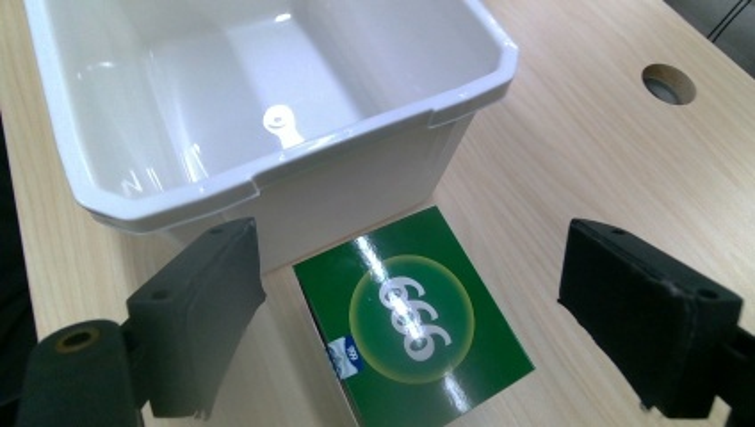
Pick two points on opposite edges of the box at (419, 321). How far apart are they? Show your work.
Actual span ≈ 7.4 cm
Edges: (332, 361), (486, 291)
Apparent span = √((486 − 332)² + (361 − 291)²) = 169 px
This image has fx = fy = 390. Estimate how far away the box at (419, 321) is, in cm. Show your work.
Distance = focal length × actual span ÷ apparent span = 390 × 7.4 ÷ 169 = 17.1 cm
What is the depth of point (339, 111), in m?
0.304
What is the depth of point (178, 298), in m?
0.064
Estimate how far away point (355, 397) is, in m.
0.152
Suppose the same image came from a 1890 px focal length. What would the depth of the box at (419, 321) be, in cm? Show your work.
Distance = focal length × actual span ÷ apparent span = 1890 × 7.4 ÷ 169 = 82.8 cm
